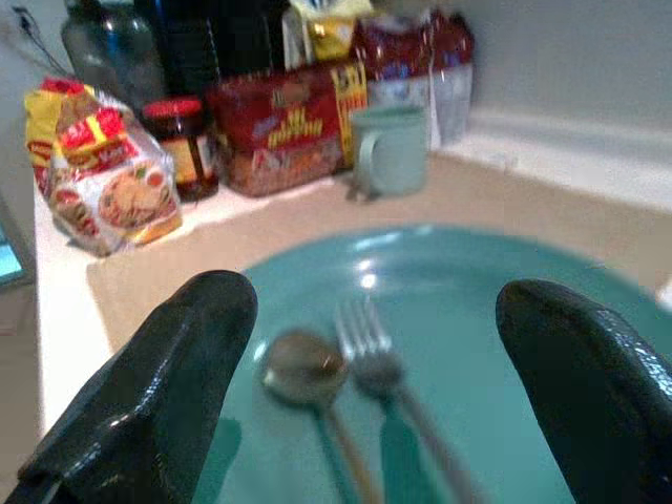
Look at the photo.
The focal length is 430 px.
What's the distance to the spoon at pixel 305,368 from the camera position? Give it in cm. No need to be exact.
21 cm.
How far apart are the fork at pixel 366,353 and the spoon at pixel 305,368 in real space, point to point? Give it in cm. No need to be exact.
3 cm.
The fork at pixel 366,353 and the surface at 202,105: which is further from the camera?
The surface at 202,105.
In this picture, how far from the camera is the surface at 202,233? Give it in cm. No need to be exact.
40 cm.
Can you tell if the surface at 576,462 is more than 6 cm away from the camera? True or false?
True.
